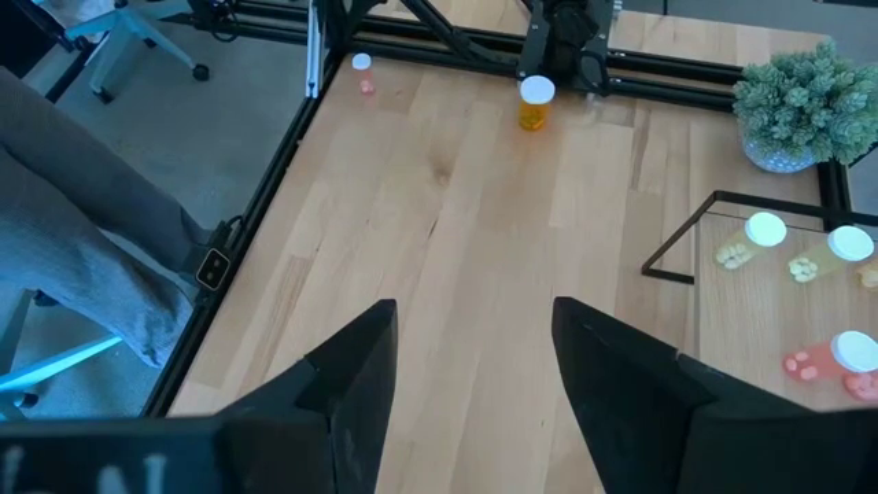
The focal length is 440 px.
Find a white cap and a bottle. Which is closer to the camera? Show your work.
White cap: at (855, 347), depth ~ 29.3 cm
Bottle: at (760, 235), depth ~ 33.2 cm
Compare the depths: 29.3 < 33.2
Closer: white cap
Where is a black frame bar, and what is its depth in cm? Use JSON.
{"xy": [837, 217], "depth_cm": 36.3}
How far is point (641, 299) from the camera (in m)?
0.526
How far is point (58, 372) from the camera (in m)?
1.351
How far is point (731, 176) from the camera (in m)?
0.593
